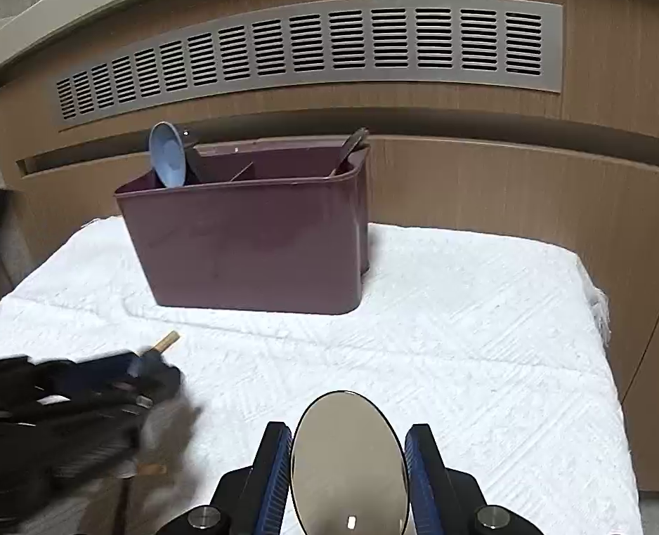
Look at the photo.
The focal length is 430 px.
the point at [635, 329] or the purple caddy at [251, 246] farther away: the point at [635, 329]
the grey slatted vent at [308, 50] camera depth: 13.8 inches
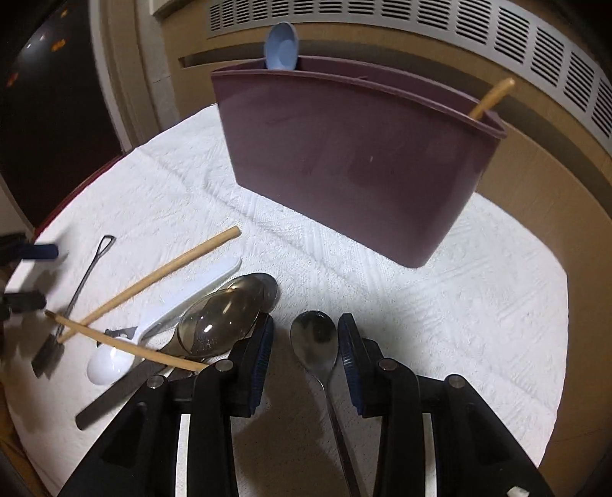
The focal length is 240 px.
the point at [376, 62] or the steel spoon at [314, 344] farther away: the point at [376, 62]
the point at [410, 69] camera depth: 6.2 inches
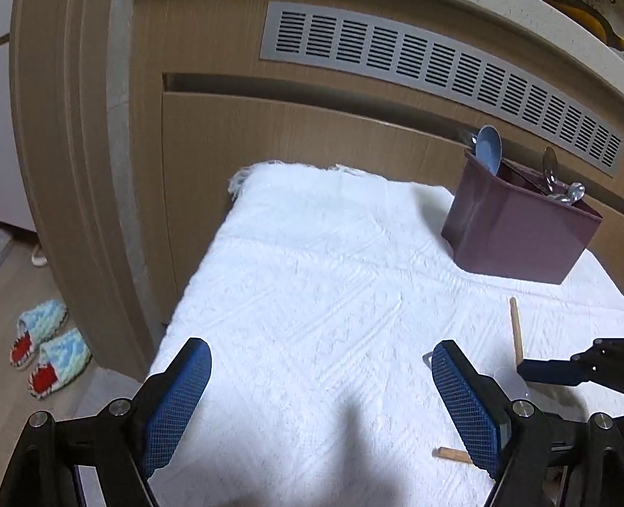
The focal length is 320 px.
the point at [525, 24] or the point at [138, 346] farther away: the point at [138, 346]
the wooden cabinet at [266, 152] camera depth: 15.7 inches
